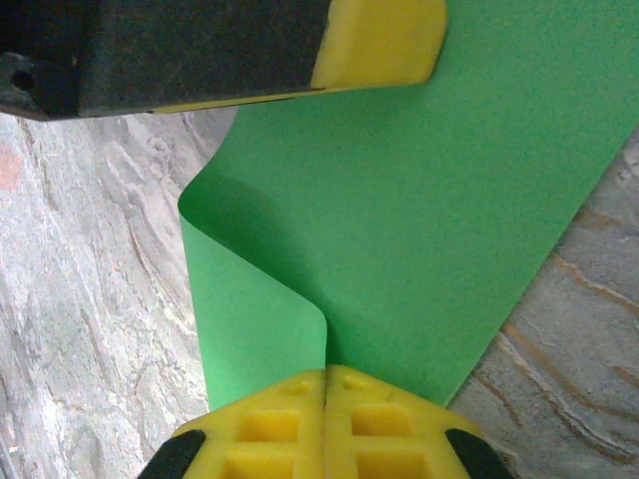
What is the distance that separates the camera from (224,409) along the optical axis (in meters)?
0.072

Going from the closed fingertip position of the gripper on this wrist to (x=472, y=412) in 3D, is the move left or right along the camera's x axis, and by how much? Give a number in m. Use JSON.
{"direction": "right", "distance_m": 0.032}

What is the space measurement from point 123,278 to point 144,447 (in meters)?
0.070

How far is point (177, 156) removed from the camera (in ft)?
0.479

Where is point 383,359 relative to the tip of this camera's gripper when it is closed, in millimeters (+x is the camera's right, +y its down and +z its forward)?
(14, -6, 1)

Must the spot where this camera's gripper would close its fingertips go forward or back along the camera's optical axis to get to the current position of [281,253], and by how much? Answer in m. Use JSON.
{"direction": "forward", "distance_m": 0.021}

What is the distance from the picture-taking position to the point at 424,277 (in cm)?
8.8

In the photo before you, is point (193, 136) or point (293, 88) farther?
point (193, 136)

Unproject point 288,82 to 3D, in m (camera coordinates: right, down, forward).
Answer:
(-0.005, -0.025, 0.061)

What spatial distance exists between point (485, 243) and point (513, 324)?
0.057 feet

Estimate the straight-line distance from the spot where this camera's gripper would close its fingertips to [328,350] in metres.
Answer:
0.012

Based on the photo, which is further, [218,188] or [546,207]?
[218,188]

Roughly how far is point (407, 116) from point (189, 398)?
4.73 inches

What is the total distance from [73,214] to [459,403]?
199 millimetres

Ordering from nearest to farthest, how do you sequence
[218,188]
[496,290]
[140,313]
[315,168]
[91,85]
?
[91,85], [496,290], [315,168], [218,188], [140,313]

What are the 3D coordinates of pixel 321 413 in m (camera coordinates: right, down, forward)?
(0.000, 0.031, 0.070)

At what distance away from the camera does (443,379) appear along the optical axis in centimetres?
8.6

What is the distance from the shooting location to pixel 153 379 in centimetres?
15.3

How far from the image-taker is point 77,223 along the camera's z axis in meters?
0.195

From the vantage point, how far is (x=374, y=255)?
0.315 ft

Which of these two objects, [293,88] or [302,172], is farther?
[302,172]

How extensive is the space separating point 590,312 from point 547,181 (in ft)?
0.085

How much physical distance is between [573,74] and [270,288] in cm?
8.9

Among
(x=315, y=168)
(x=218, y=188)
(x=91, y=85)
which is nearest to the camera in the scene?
(x=91, y=85)

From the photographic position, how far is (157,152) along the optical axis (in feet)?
0.506

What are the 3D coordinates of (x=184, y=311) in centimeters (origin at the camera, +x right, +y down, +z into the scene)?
(-5.0, 2.6, 14.2)

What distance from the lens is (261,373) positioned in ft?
0.385
